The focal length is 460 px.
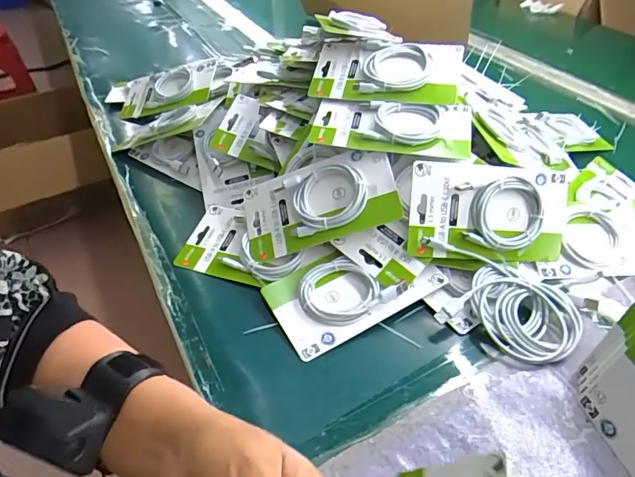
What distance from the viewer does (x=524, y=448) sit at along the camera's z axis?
0.375 metres

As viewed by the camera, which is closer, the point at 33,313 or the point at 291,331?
the point at 33,313

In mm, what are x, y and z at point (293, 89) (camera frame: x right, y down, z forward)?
(-34, -208, 642)

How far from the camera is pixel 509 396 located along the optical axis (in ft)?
1.356

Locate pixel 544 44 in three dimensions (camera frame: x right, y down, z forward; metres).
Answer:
(0.658, -0.561, 1.330)

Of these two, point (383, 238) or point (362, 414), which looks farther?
point (383, 238)

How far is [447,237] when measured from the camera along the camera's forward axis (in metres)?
0.486

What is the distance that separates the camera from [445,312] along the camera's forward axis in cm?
45.8

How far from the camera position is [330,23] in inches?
24.18

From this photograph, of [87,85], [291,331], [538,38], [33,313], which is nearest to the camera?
[33,313]

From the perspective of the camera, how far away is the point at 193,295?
503mm

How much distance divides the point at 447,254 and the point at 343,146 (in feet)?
0.549

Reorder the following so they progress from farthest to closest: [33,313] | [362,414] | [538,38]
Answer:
[538,38] → [362,414] → [33,313]

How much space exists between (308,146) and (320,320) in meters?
0.212

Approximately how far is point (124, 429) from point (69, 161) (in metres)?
1.638

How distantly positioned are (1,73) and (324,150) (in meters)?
2.247

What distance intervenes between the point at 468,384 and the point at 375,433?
10.0 cm

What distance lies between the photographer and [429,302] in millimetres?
489

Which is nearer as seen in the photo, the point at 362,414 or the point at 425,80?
the point at 362,414

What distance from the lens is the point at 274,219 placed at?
533 mm

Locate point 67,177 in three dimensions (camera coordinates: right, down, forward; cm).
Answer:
(-92.5, -22.6, 169.8)

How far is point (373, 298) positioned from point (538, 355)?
0.165m

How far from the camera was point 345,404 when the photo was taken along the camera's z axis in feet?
1.329
